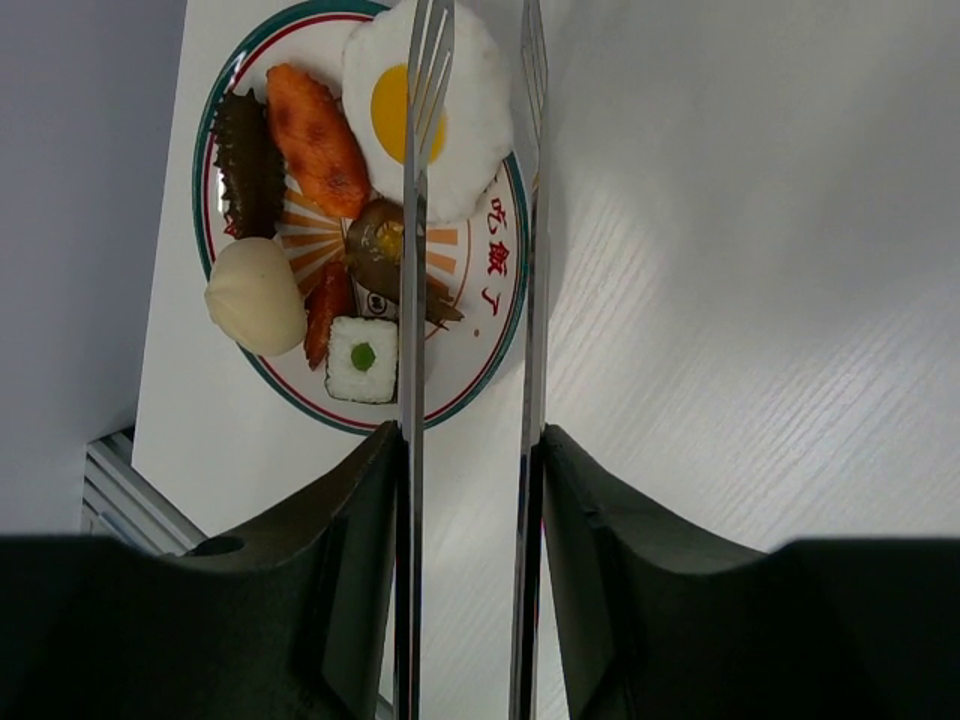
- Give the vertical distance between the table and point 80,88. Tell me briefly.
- Measured up from the table, point 80,88 is at 2.4 centimeters.
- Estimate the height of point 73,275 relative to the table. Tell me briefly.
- Point 73,275 is 2.1 centimeters above the table.
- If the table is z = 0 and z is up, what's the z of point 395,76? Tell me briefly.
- Point 395,76 is 2.7 centimeters above the table.
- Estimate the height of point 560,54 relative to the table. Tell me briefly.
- Point 560,54 is 0.0 centimeters above the table.
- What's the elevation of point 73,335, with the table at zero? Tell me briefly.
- Measured up from the table, point 73,335 is at 1.8 centimeters.
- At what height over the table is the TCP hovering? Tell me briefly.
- To bring its tips level with the table, the hand must descend 11.9 centimeters.
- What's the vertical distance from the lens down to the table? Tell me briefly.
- The camera is 23.7 centimeters above the table.
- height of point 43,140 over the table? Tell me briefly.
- Measured up from the table, point 43,140 is at 4.3 centimeters.
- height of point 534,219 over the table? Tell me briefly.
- Relative to the table, the height of point 534,219 is 1.7 centimeters.
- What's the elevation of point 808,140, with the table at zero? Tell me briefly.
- Relative to the table, the height of point 808,140 is 0.0 centimeters.
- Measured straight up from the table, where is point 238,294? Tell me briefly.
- Measured up from the table, point 238,294 is at 5.6 centimeters.
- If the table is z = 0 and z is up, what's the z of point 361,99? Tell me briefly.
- Relative to the table, the height of point 361,99 is 2.1 centimeters.
